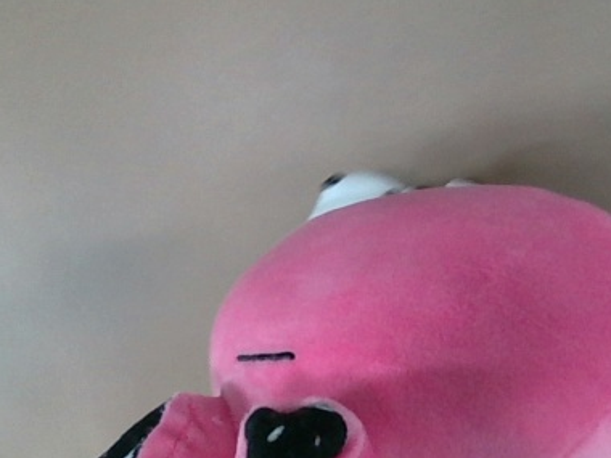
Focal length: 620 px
> In this image, is pixel (344,198) over 56 cm away from the camera?
A: Yes B: No
B
> how much deeper in the frame is pixel (76,2) than pixel (523,106)
A: 25.0 cm B: 17.2 cm
A
> Determine whether pixel (61,200) or pixel (245,434) is closer to the camera.
A: pixel (61,200) B: pixel (245,434)
B
> What's the distance from my viewpoint to pixel (412,225)?
A: 20.4 cm B: 33.2 cm C: 53.9 cm
A
> Estimate the camera's range to pixel (470,209).
A: 9.8 cm B: 20.5 cm
B
